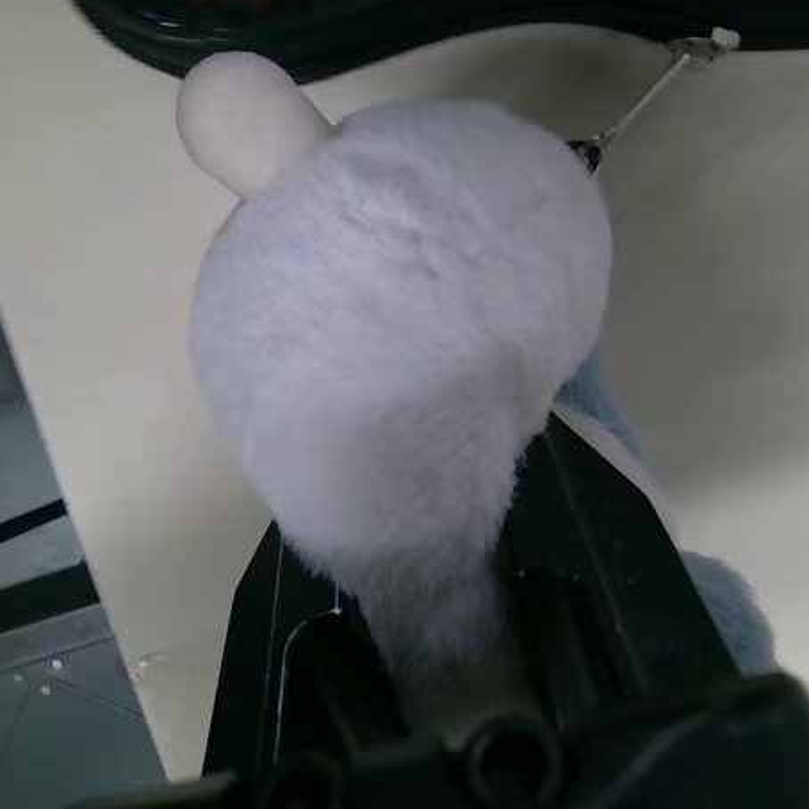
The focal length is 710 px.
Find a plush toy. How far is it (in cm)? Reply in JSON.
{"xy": [400, 300], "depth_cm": 6.2}
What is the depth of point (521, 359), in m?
0.06
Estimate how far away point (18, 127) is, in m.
0.15
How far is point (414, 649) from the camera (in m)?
0.06
